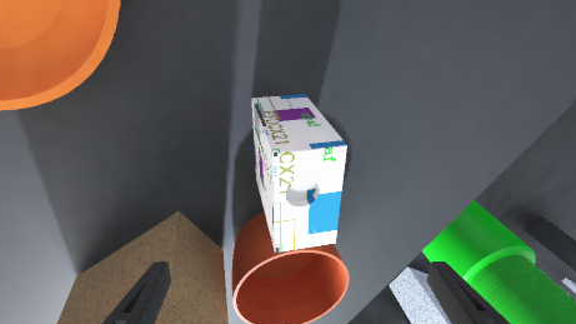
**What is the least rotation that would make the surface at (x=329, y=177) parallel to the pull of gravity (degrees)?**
90

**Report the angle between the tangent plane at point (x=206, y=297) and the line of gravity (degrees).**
0

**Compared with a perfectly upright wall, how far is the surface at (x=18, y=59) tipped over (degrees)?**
73

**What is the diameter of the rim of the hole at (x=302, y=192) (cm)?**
1.7

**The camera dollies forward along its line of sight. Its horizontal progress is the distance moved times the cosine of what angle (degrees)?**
57

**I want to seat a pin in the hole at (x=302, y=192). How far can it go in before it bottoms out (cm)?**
0.5

